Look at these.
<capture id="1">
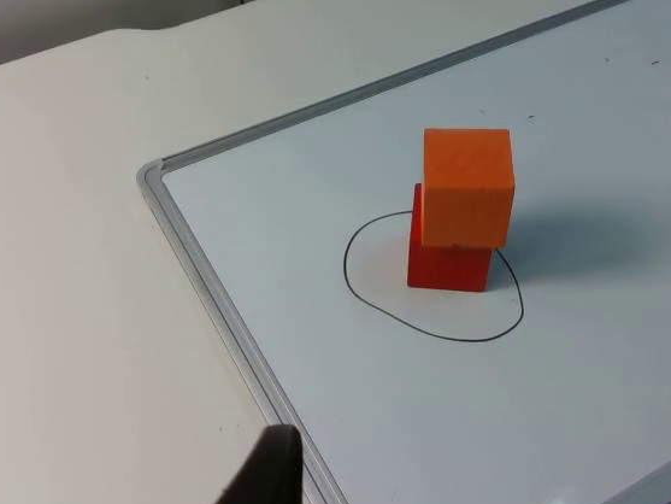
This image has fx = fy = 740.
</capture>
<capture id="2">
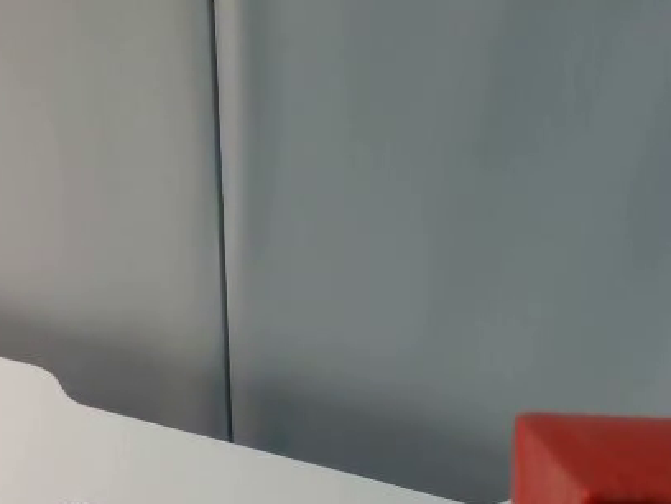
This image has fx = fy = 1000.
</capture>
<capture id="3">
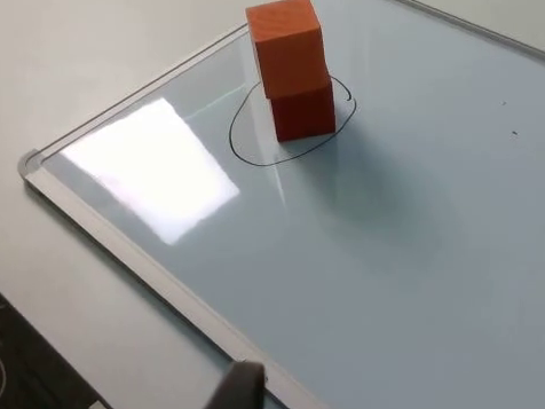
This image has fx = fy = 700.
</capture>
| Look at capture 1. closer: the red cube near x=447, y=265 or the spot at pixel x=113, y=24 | red cube near x=447, y=265 |
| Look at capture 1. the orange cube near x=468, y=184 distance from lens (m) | 0.408 |
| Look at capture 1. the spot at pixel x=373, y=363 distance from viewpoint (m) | 0.453 |
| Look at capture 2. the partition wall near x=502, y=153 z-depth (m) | 0.659 |
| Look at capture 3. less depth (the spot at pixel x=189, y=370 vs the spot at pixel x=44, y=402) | spot at pixel x=189, y=370 |
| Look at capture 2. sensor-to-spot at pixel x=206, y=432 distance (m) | 0.911 |
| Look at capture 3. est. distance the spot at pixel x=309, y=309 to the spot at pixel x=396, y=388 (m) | 0.079 |
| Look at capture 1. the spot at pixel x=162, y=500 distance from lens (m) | 0.405 |
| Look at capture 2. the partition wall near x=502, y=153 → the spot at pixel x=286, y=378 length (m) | 0.288 |
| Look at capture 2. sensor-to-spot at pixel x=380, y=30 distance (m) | 0.642 |
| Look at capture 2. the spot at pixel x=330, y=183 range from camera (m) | 0.716 |
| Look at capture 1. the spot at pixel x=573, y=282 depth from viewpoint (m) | 0.485 |
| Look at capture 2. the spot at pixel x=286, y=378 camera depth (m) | 0.837 |
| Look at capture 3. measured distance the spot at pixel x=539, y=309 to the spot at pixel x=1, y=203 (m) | 0.409 |
